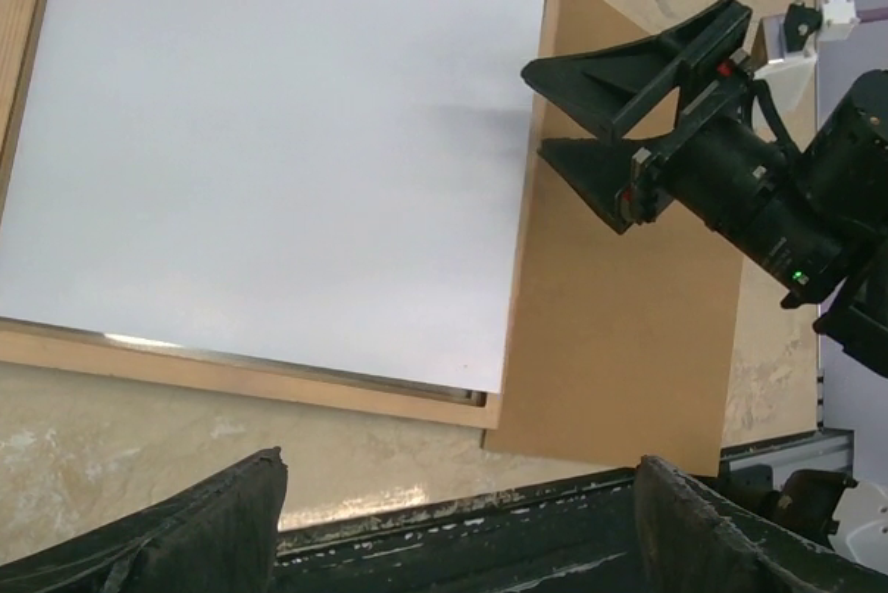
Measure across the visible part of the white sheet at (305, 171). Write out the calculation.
True size ≈ 32.4 cm
Edges: (19, 140), (521, 196)
Size in pixels = √((521 − 19)² + (196 − 140)²) = 505 px
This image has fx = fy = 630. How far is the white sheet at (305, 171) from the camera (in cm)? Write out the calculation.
Distance from the camera = focal length × true size ÷ size in pixels = 630 × 32.4 ÷ 505 = 40.4 cm
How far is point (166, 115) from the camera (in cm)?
35.9
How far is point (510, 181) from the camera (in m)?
0.502
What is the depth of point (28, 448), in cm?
32.4
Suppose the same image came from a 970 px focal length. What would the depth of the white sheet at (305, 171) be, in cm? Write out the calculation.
Distance from the camera = focal length × true size ÷ size in pixels = 970 × 32.4 ÷ 505 = 62.2 cm
